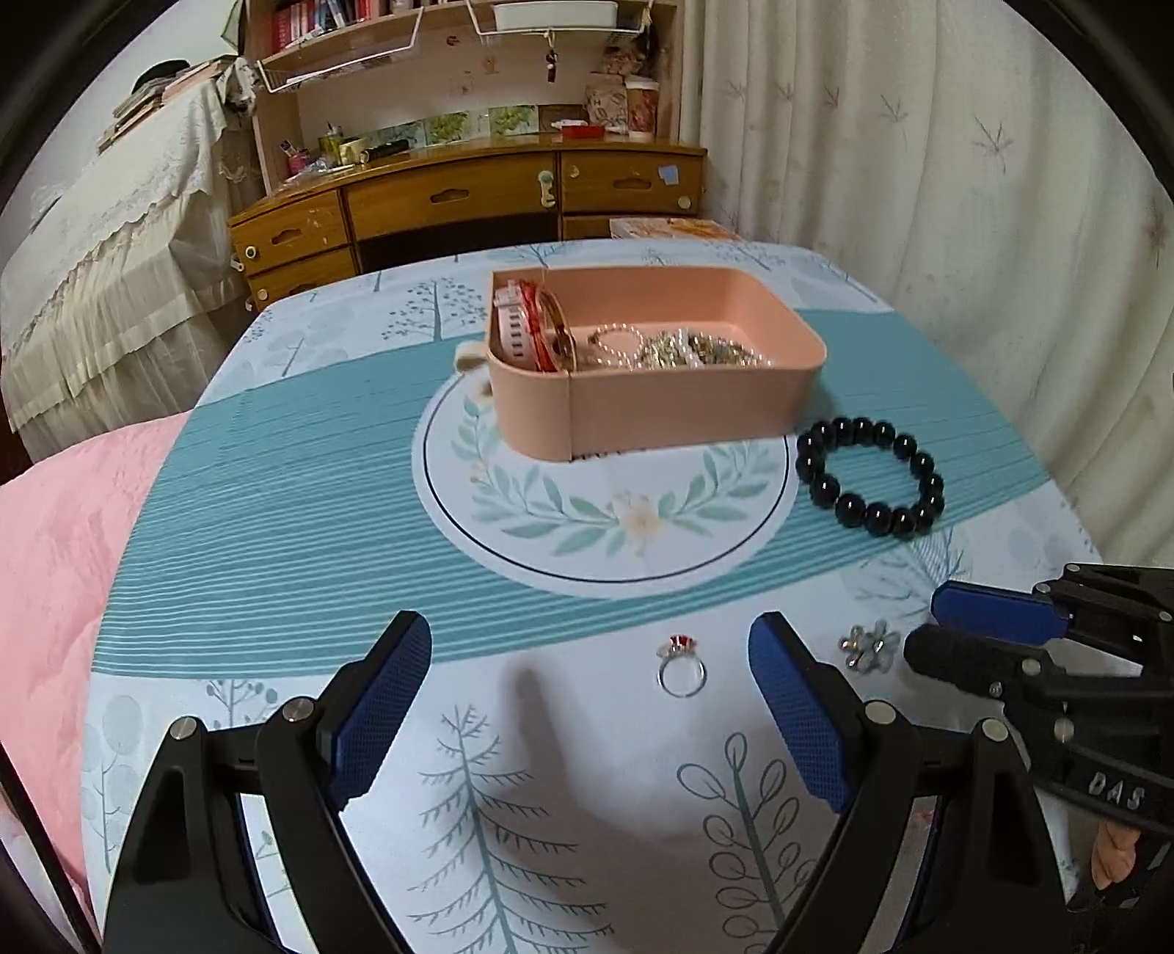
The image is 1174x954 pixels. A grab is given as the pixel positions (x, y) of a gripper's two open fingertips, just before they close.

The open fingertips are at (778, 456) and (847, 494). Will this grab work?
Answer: No

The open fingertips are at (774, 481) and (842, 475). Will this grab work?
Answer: Yes

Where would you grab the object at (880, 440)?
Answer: [[888, 480], [950, 481]]

